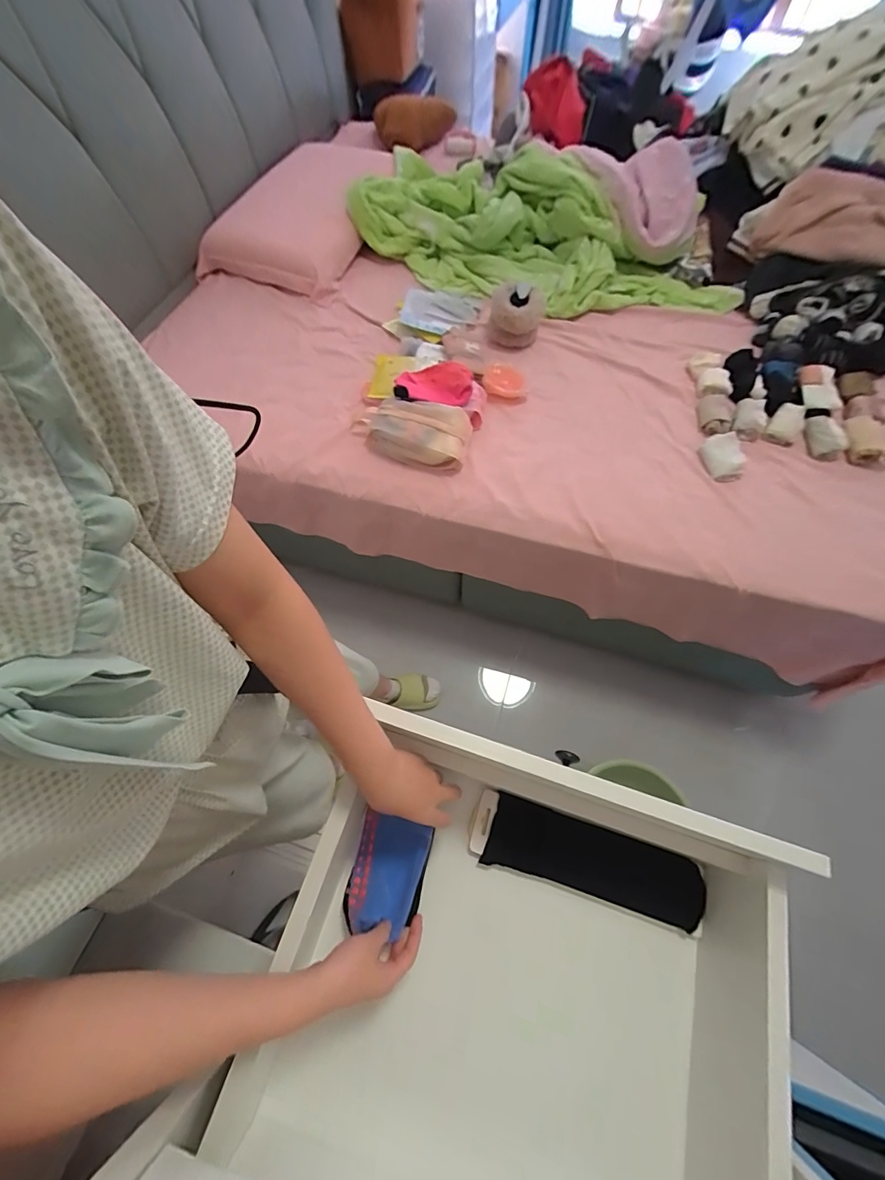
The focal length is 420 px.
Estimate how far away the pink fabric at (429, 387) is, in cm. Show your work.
Endpoints: (395, 379), (473, 389)
Actual size ≈ 18.2 cm
Size in pixels = √((473 - 395)² + (389 - 379)²) = 79 px
Depth = focal length · actual size / size in pixels = 420 · 18.2 / 79 = 96.8 cm
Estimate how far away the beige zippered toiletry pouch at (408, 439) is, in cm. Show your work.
Endpoints: (357, 422), (470, 443)
Actual size ≈ 26.2 cm
Size in pixels = √((470 - 357)² + (443 - 422)²) = 115 px
Depth = focal length · actual size / size in pixels = 420 · 26.2 / 115 = 95.7 cm
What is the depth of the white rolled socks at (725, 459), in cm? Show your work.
Endpoints: (713, 434), (730, 481)
Actual size ≈ 11.2 cm
Size in pixels = √((730 - 713)² + (481 - 434)²) = 50 px
Depth = focal length · actual size / size in pixels = 420 · 11.2 / 50 = 94.1 cm
